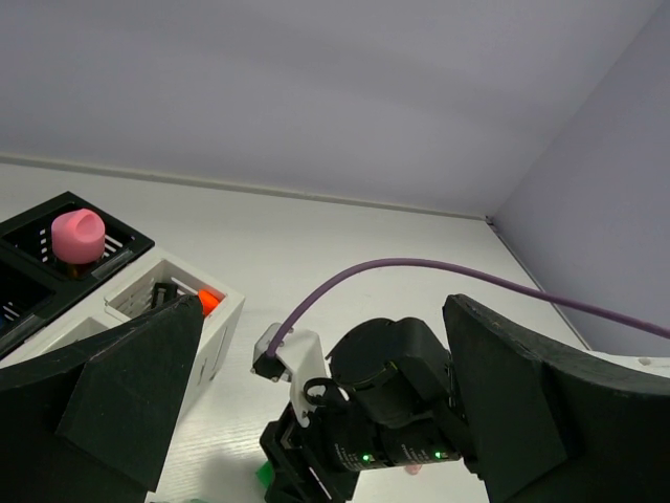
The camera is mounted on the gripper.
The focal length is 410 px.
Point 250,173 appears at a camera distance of 77.1 centimeters.
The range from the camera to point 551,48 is 76.7 centimeters.
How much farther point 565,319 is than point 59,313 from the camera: 52.8 centimeters.
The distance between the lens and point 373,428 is 30.8 centimeters.
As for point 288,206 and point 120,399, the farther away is point 288,206.
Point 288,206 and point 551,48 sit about 58.0 centimeters from each other.
